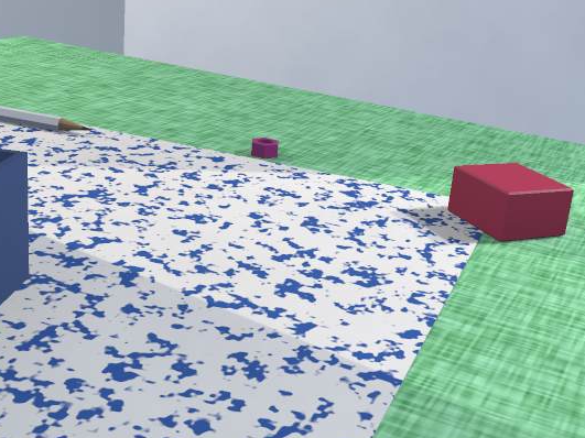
Straight-line distance, the block at pixel x=510, y=201 to the nut at pixel x=264, y=148?
16.6cm
In three-dimensional space, how far apart are the pencil at pixel x=31, y=118 and the point at x=566, y=18?
49.1cm
Compute the depth of the point at x=467, y=204 in camera coordinates.
45.3cm
For my depth test, please say which of the point at x=566, y=18 and the nut at pixel x=264, y=148 is the farther object.
the point at x=566, y=18
Which is at a greater distance from the camera, the block at pixel x=510, y=201 or the point at x=194, y=61?
the point at x=194, y=61
Which would the camera see as farther away: the pencil at pixel x=31, y=118 or the point at x=539, y=220?
the pencil at pixel x=31, y=118
Find the difference in distance from the camera, the point at x=275, y=63 versus the point at x=17, y=274.
60.3cm
Give an estimate of the distance between the point at x=539, y=220 and the point at x=194, y=61.
61.9cm
